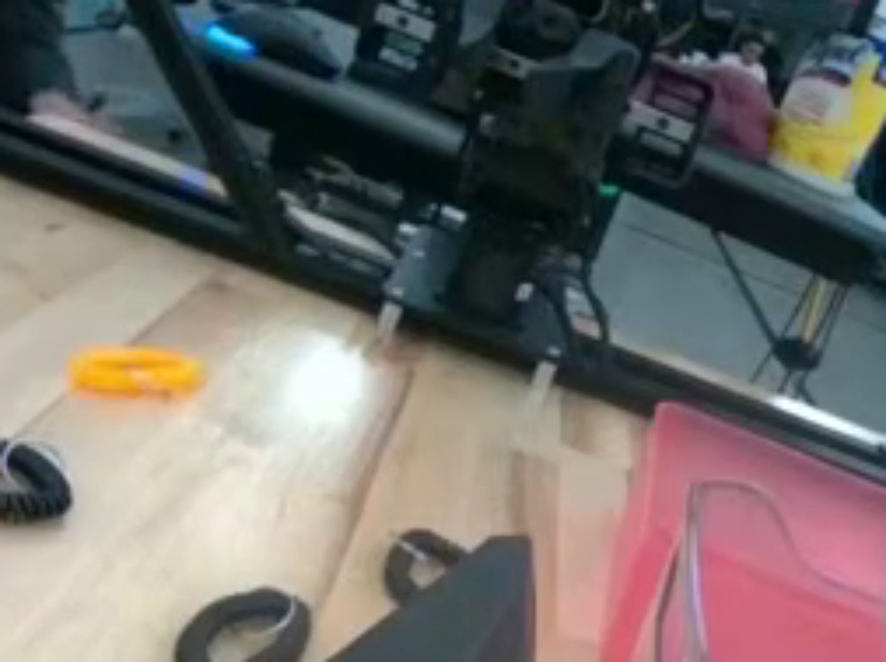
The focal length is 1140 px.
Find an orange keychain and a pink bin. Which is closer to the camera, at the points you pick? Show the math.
Orange keychain: pixel (117, 369), depth ≈ 52.4 cm
Pink bin: pixel (793, 509), depth ≈ 61.3 cm
Depths: 52.4 < 61.3
Closer to the camera: orange keychain
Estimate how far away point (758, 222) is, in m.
1.086
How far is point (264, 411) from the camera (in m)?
0.555
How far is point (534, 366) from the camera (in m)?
0.755
